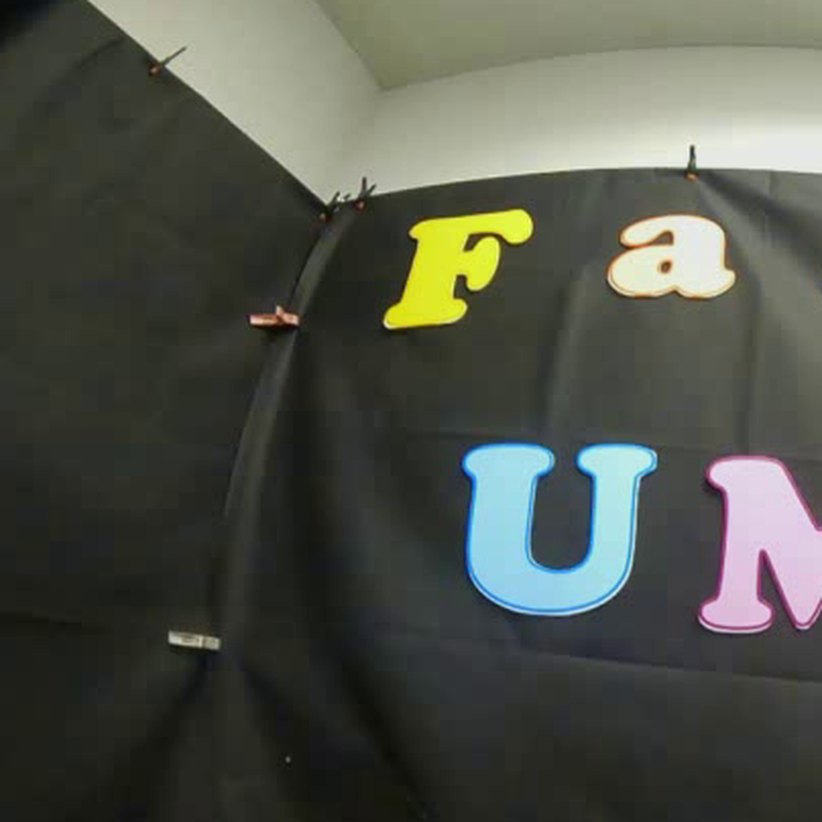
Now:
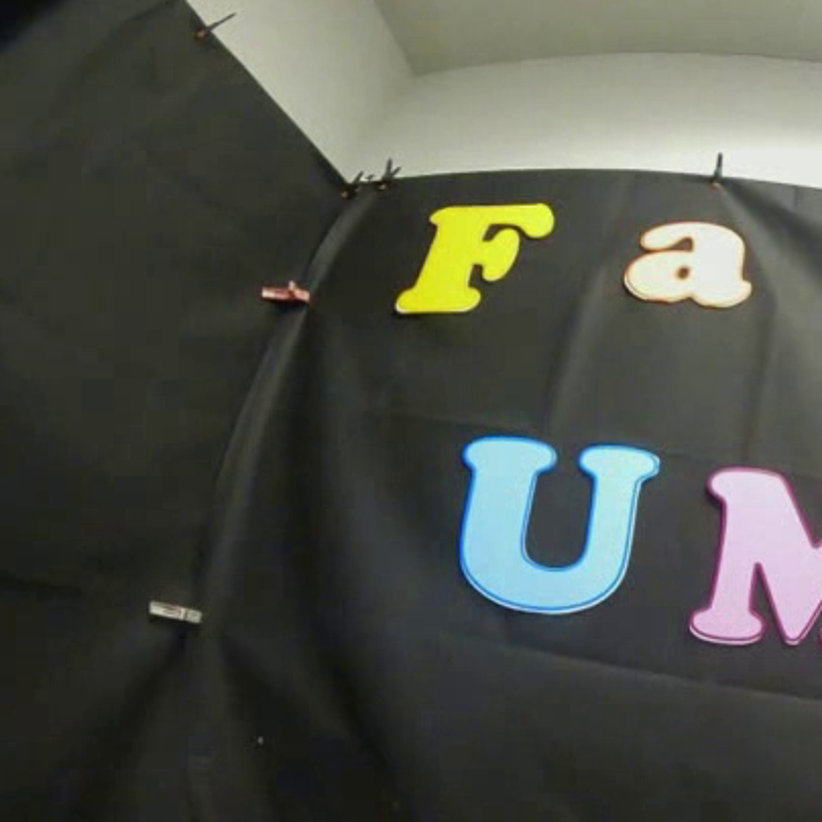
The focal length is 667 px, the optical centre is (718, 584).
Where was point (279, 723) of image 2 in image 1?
[305, 740]
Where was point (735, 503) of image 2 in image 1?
[736, 492]
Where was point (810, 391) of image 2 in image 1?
[803, 375]
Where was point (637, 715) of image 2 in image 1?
[656, 709]
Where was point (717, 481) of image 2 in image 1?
[716, 471]
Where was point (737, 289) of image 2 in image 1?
[721, 279]
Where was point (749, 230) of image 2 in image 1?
[728, 219]
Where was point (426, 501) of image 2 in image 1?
[430, 513]
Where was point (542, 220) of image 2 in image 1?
[521, 226]
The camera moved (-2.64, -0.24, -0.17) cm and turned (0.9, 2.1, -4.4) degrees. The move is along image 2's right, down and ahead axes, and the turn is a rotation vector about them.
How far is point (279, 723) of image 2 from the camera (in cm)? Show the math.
Match in image 1: (305, 740)
Lens distortion: too large to triangulate
Depth ≈ 96.0 cm
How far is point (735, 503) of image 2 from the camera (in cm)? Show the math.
Match in image 1: (736, 492)
Lens distortion: too large to triangulate
Depth ≈ 110.6 cm
